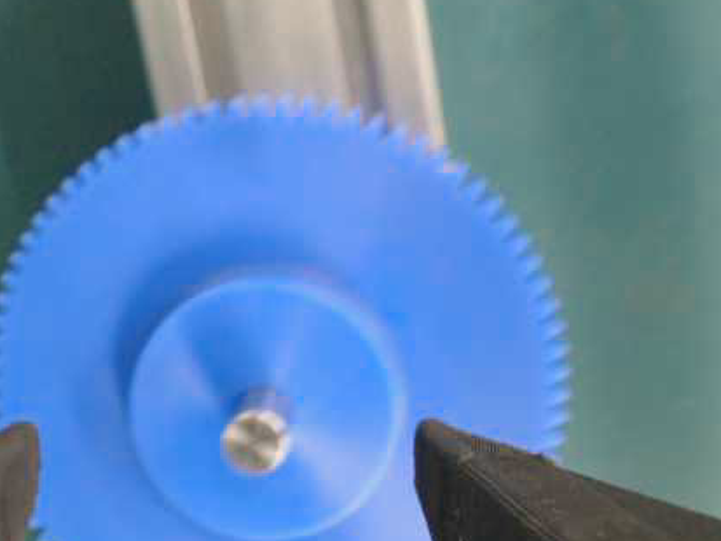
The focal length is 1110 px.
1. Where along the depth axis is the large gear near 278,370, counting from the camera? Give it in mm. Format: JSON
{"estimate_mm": 223}
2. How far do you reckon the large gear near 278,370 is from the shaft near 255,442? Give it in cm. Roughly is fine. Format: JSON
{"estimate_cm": 2}
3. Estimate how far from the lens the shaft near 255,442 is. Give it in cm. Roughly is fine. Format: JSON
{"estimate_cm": 21}
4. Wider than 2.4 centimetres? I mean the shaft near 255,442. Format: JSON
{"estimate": false}
